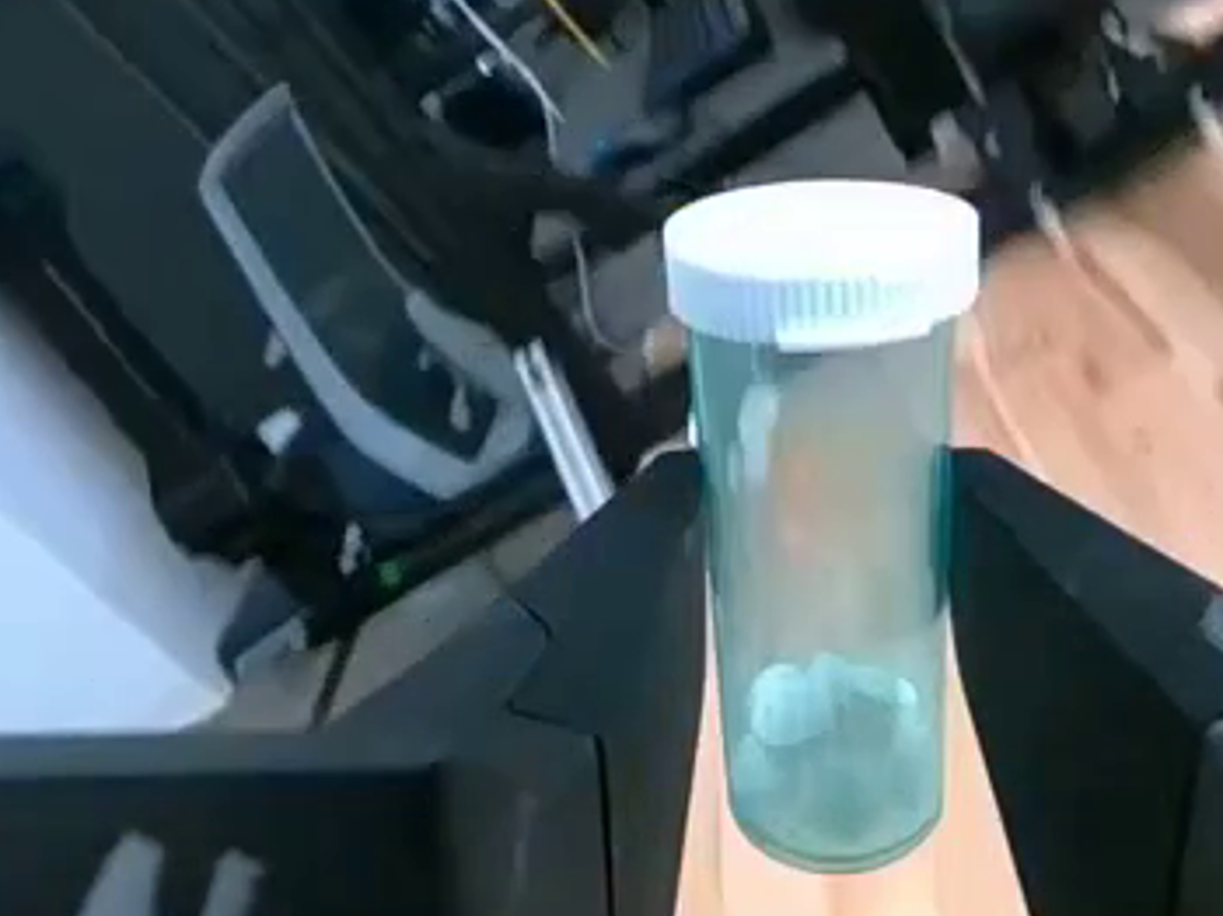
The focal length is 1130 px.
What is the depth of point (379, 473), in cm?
165.4
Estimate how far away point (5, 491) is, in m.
2.764
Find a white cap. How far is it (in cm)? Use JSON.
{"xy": [815, 267], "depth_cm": 8.8}
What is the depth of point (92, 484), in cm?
281.7
